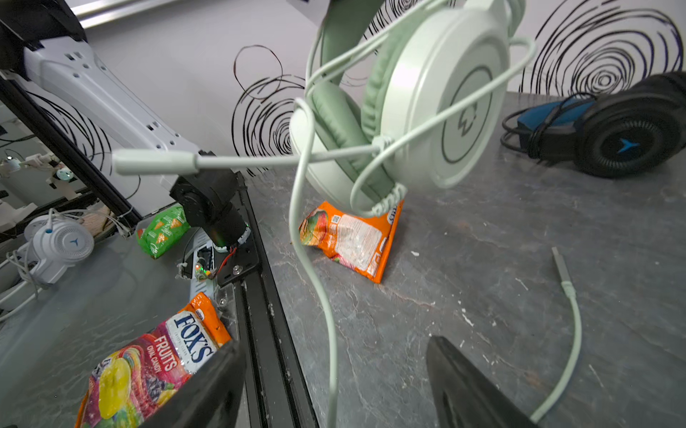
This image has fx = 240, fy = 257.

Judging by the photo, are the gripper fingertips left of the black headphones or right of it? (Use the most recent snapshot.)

left

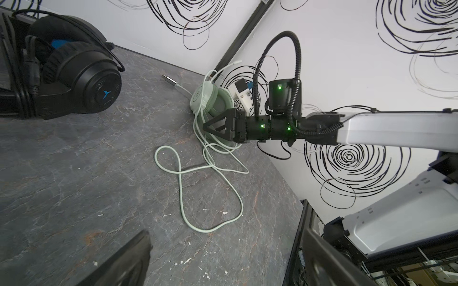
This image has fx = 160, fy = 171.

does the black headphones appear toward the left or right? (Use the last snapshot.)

left

